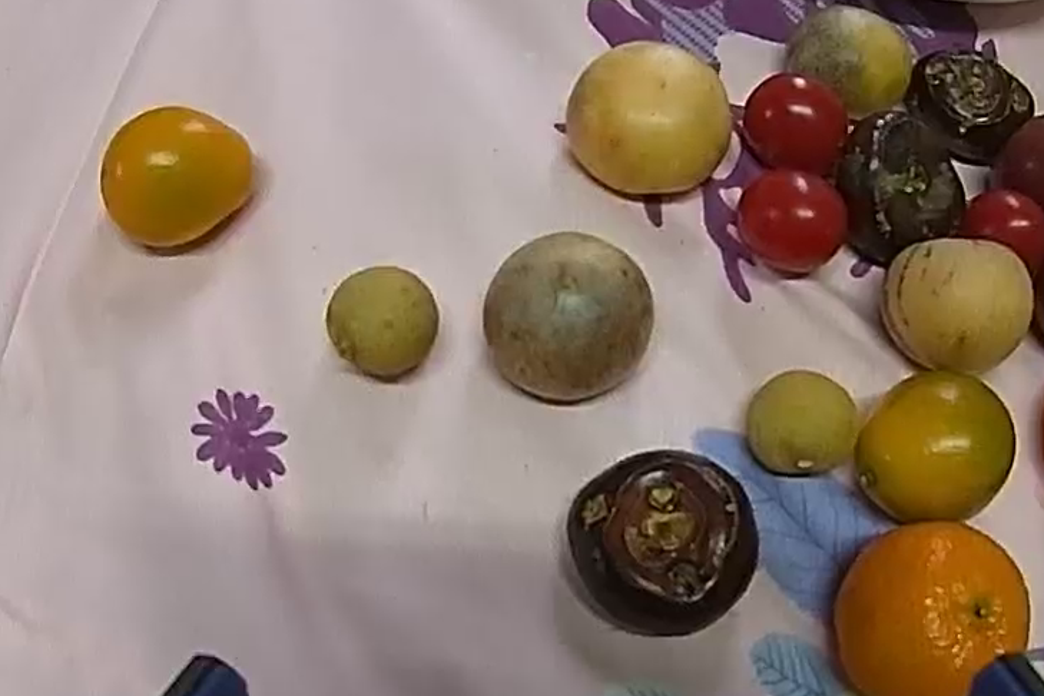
Of the dark purple fruit at (663,530) or the orange-yellow tomato at (178,169), which would a left-moving sweep hit last?

the orange-yellow tomato

Counting the dark purple fruit at (663,530) and the orange-yellow tomato at (178,169), how many lie further left in the image than the orange-yellow tomato at (178,169): one or none?

none

Which is safer from a crop that removes the bottom part of the photo, the orange-yellow tomato at (178,169) or the dark purple fruit at (663,530)?

the orange-yellow tomato

